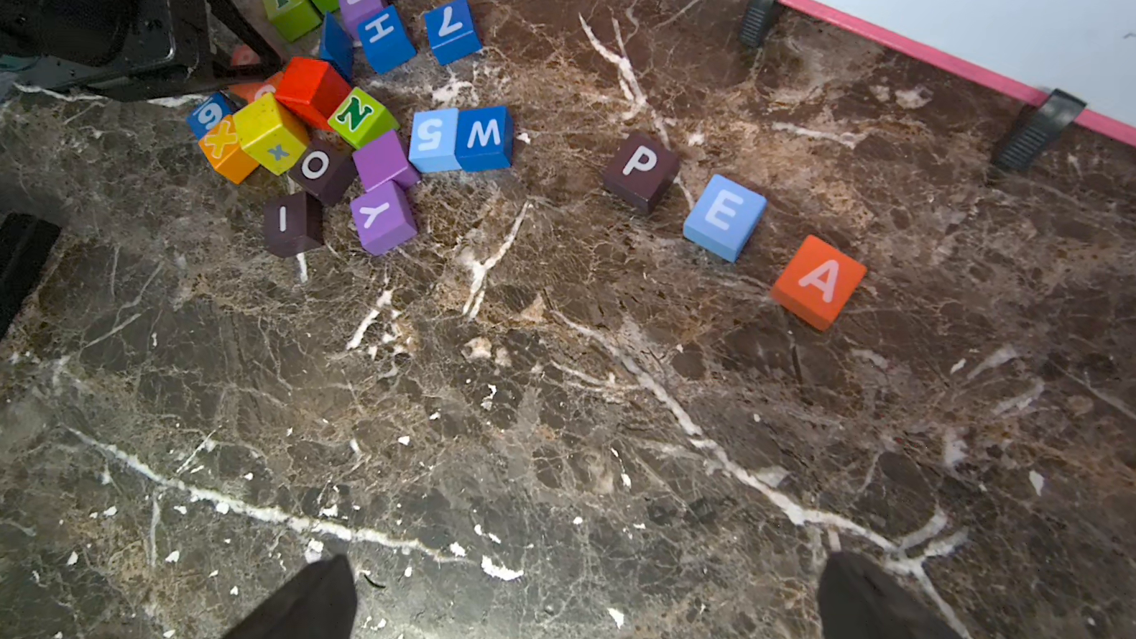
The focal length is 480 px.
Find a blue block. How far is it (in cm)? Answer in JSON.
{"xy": [721, 222], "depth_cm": 23.9}
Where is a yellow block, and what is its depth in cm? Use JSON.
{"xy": [276, 139], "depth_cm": 30.0}
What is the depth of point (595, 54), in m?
0.299
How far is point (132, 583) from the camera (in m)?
0.267
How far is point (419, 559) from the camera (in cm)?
24.0
